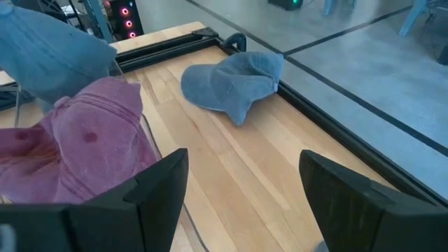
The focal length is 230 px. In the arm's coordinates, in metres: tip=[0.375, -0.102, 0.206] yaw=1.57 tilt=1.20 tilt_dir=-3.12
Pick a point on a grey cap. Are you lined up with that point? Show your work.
Grey cap: at (222, 86)
Spot straight below the gripper: below the image
Gap right in the image: about -0.019 m
Gap up in the image: about 0.287 m
Image right, in the arm's axes = (cos(yaw), sin(yaw)) = (cos(1.57), sin(1.57)) = (0.001, 1.000)
Image up, in the arm's axes = (-sin(yaw), cos(yaw)) = (-1.000, 0.001)
Move = gap right * image right + gap up * image up = -0.019 * (0.001, 1.000) + 0.287 * (-1.000, 0.001) = (-0.287, -0.019) m
Goal = tip + move = (0.375, -0.102) + (-0.287, -0.019) = (0.088, -0.121) m
Distance to move = sqrt((-0.287)^2 + (-0.019)^2) = 0.288 m
Lined up (within 0.02 m)? 0.288 >= 0.02, so no
